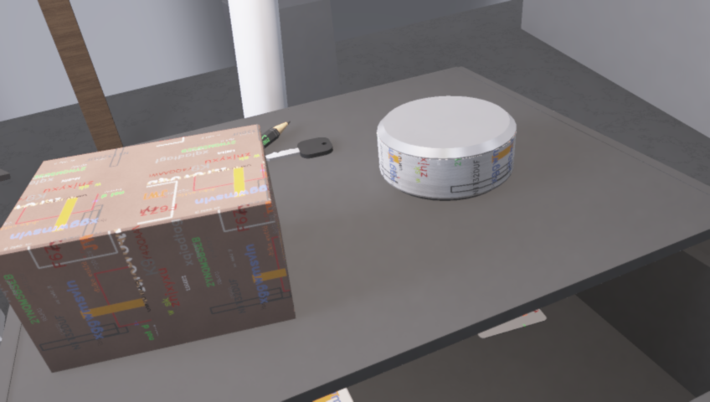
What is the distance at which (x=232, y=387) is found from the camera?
0.212 m

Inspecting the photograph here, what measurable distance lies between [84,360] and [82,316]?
0.025 meters

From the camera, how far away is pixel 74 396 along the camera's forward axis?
21.6 centimetres

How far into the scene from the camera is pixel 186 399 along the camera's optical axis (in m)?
0.209

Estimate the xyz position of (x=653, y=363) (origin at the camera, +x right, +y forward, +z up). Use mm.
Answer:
(198, 348, -107)

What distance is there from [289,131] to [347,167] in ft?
0.270

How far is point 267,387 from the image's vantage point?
8.30 inches

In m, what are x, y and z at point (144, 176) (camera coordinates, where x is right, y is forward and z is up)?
(-0.094, 0.234, 0.011)

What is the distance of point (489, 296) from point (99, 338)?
6.77 inches

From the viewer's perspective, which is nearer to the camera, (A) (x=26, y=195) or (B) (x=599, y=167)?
(A) (x=26, y=195)

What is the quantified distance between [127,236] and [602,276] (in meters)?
0.212

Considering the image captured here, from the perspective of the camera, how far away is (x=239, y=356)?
0.741 ft

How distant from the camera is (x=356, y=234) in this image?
29.2cm

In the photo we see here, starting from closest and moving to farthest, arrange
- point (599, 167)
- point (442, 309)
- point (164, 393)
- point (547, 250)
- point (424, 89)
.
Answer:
point (164, 393) < point (442, 309) < point (547, 250) < point (599, 167) < point (424, 89)

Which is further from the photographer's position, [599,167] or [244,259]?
[599,167]

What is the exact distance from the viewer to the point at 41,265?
0.199m

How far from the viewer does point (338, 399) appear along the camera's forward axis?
12.05 inches

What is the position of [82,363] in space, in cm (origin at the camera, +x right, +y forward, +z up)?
(-11.8, 22.8, -7.1)

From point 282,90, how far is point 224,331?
0.319 metres

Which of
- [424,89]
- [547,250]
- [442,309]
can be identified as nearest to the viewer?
[442,309]

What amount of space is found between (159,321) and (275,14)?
33.1cm

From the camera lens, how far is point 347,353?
0.728 feet
